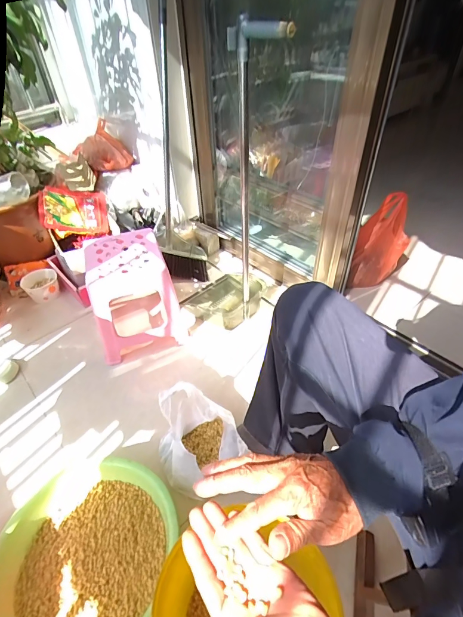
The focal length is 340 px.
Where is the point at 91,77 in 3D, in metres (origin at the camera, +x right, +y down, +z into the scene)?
(-0.571, -0.944, 1.396)

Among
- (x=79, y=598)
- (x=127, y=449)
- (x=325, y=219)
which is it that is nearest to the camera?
(x=79, y=598)

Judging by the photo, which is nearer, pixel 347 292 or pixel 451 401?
pixel 451 401

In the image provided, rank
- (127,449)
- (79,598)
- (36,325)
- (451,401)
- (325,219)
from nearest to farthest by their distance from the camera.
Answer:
(451,401) < (79,598) < (127,449) < (325,219) < (36,325)

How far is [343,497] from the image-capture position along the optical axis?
31.6 centimetres

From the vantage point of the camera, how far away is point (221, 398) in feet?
3.090

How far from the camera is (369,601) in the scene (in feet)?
2.028

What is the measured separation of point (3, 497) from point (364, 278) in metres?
1.237

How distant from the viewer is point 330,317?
480 mm

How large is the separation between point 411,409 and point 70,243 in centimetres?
125.3

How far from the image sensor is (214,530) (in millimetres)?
340

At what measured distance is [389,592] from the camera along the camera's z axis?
43.8cm

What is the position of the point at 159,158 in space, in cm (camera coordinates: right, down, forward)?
(-27.3, -56.5, 128.6)

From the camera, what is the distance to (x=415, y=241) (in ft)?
4.828

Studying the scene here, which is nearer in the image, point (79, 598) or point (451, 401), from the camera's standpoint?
point (451, 401)

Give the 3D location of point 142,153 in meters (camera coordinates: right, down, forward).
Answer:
(-0.357, -0.620, 1.369)

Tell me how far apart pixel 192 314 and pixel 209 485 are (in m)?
0.852

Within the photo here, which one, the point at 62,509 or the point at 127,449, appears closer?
the point at 62,509

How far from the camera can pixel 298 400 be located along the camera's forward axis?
585mm

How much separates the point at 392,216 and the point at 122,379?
1.037m

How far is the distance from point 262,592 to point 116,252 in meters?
0.923

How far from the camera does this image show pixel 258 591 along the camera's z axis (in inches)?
12.21

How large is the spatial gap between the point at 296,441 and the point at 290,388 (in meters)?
0.130
